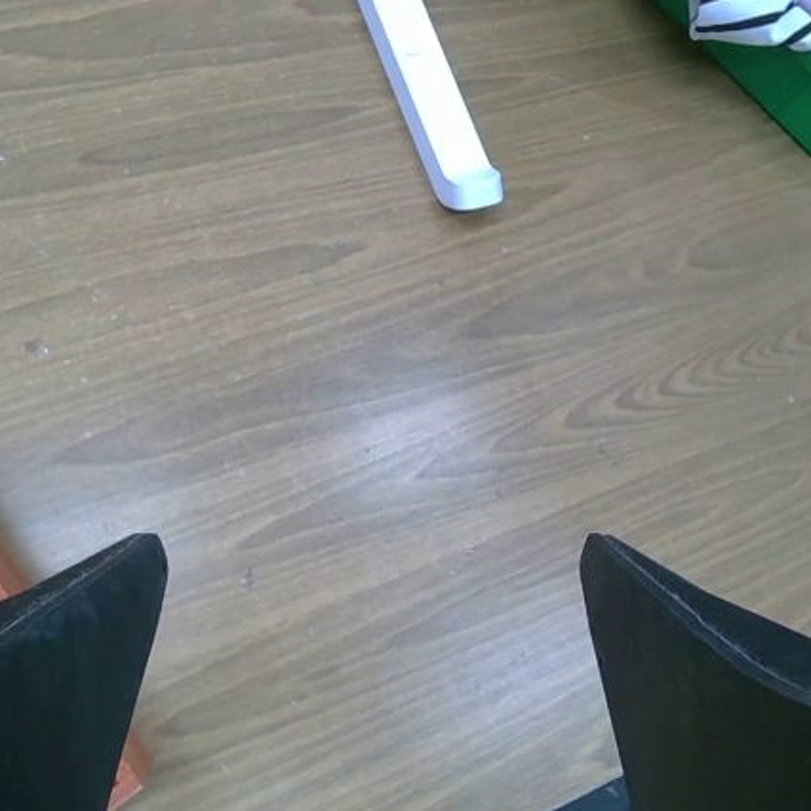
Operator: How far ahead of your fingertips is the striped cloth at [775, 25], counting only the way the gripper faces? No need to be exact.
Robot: 37 centimeters.
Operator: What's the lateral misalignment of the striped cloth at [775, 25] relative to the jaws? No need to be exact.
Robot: Right 22 centimeters.
